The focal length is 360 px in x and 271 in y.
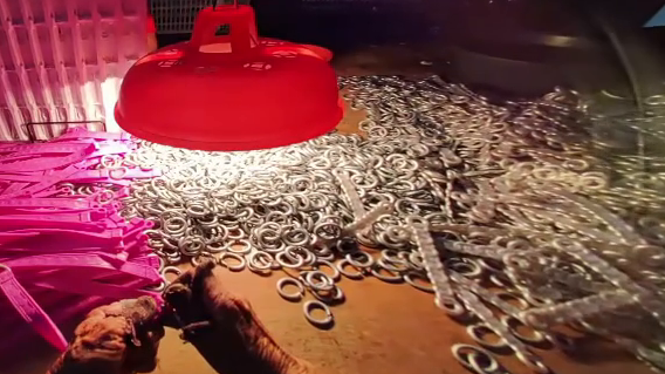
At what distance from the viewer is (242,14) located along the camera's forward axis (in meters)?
0.38

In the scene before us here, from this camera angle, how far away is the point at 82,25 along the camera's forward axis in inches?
16.47

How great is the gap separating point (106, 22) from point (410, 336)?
2.035 ft

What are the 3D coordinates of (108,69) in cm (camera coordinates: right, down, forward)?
(-30.1, -24.3, 49.1)

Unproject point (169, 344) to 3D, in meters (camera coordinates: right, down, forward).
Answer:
(-0.153, 0.228, 0.397)

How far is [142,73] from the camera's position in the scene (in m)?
0.38

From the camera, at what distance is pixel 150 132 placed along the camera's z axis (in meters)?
0.37

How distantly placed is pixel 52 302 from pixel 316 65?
456 mm

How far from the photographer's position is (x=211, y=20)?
1.228 feet

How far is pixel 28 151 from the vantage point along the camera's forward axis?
1.536 ft

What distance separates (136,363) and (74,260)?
0.468ft

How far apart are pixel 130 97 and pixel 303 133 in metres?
0.19

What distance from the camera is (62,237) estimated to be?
34.7 cm

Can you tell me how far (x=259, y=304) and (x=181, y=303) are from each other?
6.31 inches

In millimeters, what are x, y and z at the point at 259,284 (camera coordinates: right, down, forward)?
(-75, 155, 484)

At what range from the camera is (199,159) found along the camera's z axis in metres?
0.59

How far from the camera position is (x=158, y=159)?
1.825 feet

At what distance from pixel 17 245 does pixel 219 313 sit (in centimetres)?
23.2
